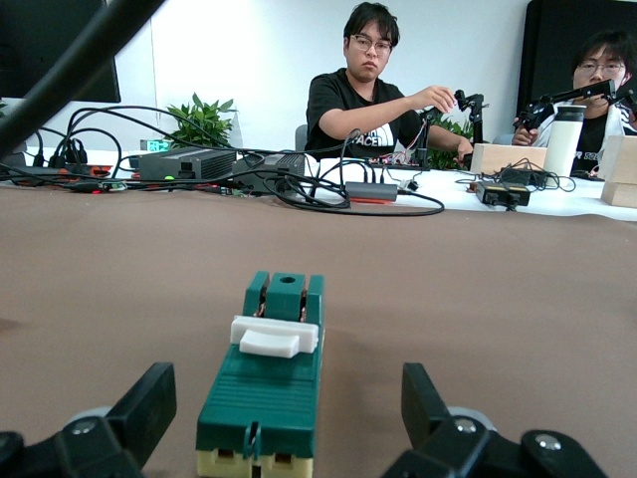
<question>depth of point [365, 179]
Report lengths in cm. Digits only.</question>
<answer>70.5</answer>
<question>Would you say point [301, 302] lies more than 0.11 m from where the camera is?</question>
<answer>Yes</answer>
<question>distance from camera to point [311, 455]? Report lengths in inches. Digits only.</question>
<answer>5.5</answer>
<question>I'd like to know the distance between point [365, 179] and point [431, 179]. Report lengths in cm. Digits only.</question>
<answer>42.4</answer>
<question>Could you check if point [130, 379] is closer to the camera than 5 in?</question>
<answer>No</answer>
